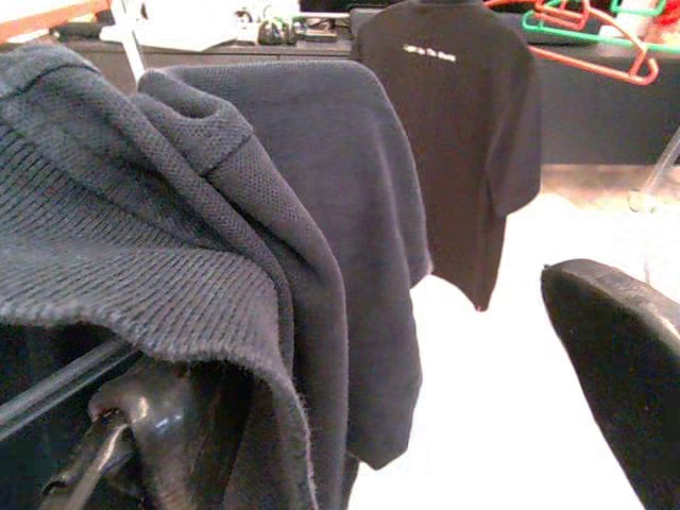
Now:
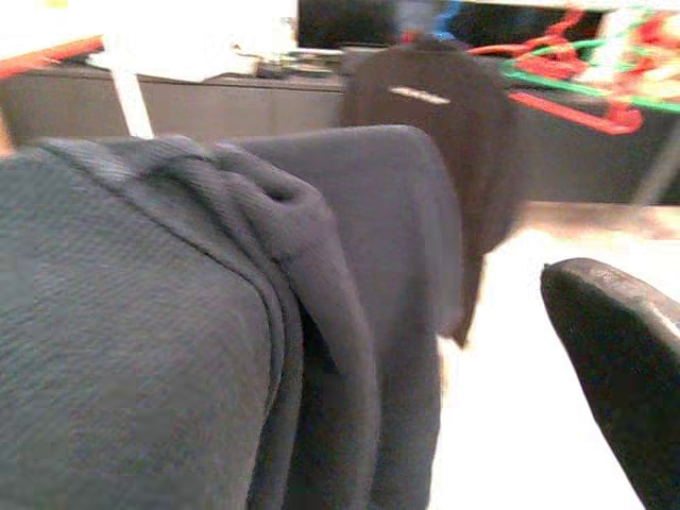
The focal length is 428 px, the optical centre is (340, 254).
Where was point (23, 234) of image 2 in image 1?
out of view
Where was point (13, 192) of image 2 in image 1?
out of view
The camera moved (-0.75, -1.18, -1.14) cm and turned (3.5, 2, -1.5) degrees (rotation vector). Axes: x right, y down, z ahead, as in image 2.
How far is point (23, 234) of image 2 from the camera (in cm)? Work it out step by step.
Same point in image 1: out of view, so can't triangulate
Depth by eye ~ 6.0 cm
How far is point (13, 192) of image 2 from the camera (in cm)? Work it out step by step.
Same point in image 1: out of view, so can't triangulate
Depth by eye ~ 6.0 cm
